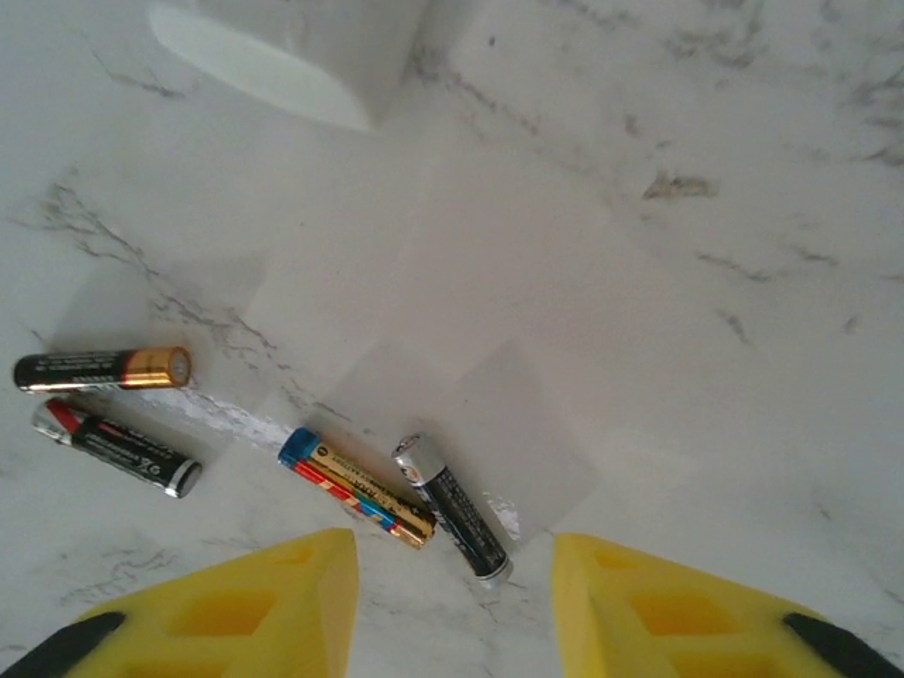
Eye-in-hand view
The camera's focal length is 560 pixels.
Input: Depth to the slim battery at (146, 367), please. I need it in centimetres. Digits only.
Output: 13.3
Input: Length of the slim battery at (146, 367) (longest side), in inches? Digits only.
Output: 1.8
